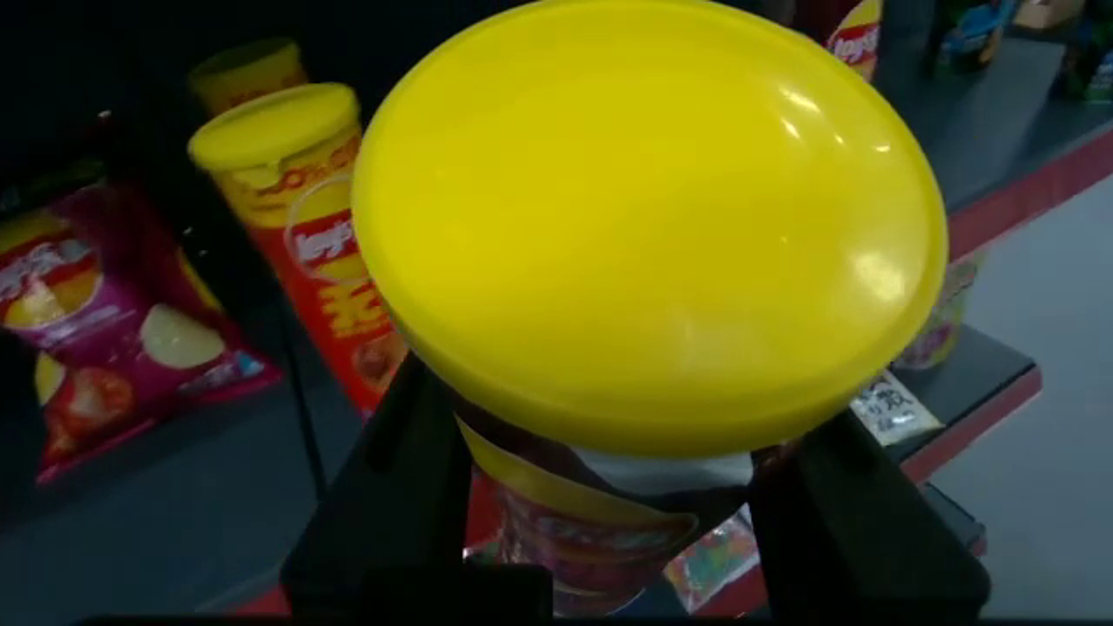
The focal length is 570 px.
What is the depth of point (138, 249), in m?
0.41
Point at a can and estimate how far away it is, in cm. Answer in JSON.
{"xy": [253, 70], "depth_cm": 39.0}
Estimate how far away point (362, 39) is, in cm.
48.1
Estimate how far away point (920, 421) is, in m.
0.77
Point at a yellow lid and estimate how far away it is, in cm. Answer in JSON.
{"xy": [287, 120], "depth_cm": 25.8}
